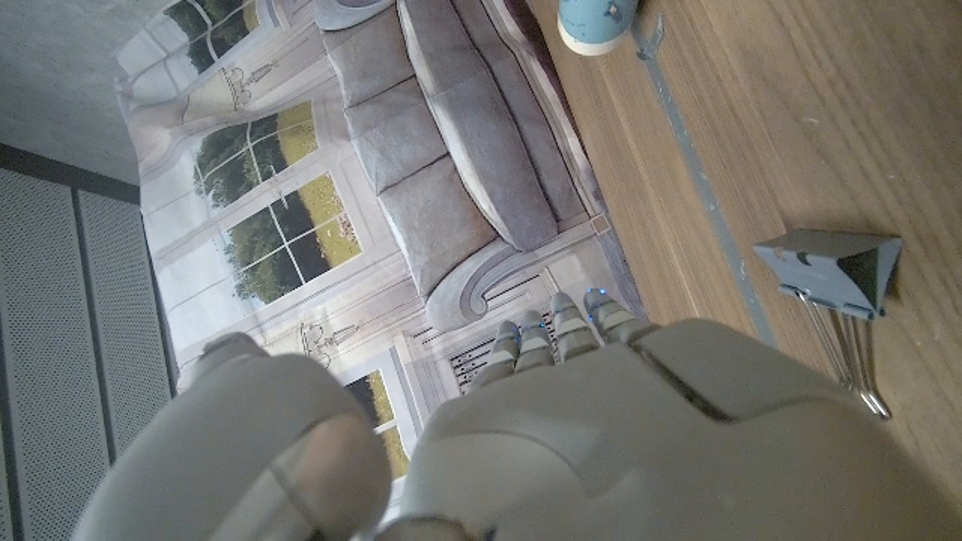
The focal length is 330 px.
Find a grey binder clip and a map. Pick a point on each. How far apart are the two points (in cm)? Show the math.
Grey binder clip: pixel (834, 271), depth ≈ 15.4 cm
Map: pixel (597, 23), depth ≈ 26.6 cm
Difference in the image plane ≈ 19.6 cm
Depth difference = 26.6 − 15.4 = 11.2 cm
Straight-line distance = √(difference in the image plane² + depth difference²) = √(19.6² + 11.2²) = 22.6 cm
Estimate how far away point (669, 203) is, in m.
0.339
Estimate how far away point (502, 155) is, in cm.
59.6
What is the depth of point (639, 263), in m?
0.486
